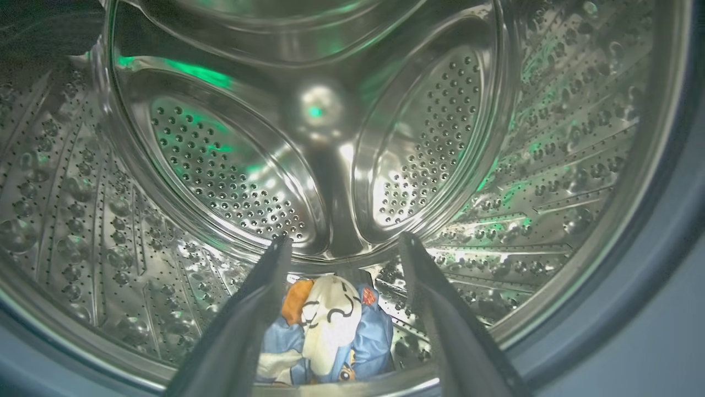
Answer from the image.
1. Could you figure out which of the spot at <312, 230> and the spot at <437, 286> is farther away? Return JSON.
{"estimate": "spot at <312, 230>"}
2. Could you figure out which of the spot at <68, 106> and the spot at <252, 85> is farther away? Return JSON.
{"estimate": "spot at <252, 85>"}
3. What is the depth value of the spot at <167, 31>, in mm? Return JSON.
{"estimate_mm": 294}
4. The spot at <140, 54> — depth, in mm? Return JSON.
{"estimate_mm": 297}
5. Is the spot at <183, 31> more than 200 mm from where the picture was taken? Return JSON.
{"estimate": true}
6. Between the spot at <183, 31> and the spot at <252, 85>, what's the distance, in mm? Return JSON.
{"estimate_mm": 90}
